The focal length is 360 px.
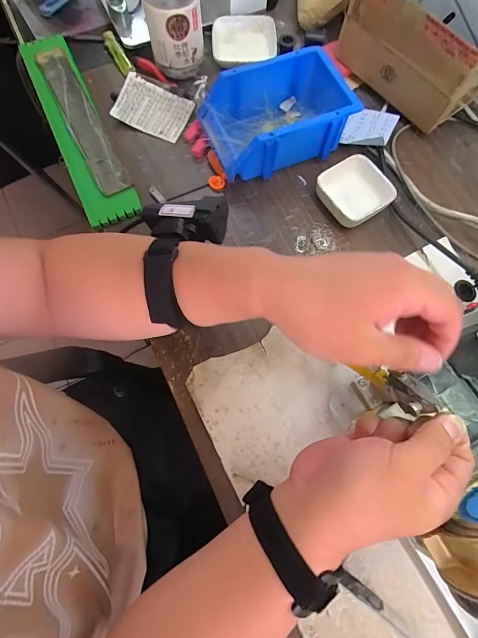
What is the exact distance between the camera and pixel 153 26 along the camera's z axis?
1.509 ft

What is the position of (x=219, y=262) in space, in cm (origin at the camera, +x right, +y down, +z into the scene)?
(-1.5, -4.4, 26.5)

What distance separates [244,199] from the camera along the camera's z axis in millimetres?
477

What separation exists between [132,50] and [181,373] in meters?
0.499

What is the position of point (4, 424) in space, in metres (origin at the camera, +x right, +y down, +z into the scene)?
(-0.177, 0.078, 0.274)

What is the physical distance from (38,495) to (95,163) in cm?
39.3

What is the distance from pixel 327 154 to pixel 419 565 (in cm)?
49.0

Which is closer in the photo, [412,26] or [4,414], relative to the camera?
[4,414]

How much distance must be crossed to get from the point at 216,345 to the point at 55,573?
0.244 metres

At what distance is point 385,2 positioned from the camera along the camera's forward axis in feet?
1.389

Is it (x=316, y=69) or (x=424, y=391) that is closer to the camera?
(x=424, y=391)

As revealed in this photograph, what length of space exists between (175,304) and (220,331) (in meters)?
0.152

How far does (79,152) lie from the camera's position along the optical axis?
1.516 ft

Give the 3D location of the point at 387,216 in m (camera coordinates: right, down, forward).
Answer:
(0.199, -0.140, 0.472)

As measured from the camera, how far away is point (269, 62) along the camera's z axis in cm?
45.6

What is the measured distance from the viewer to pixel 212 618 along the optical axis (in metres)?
0.254

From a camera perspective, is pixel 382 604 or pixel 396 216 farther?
pixel 396 216

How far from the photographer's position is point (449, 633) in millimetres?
351

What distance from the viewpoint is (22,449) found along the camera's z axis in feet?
0.963

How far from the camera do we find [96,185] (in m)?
0.455

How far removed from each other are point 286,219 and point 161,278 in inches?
9.94

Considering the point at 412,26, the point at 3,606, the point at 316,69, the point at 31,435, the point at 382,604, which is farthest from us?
the point at 316,69

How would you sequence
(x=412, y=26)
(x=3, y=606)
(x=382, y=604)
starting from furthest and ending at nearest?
(x=412, y=26), (x=382, y=604), (x=3, y=606)
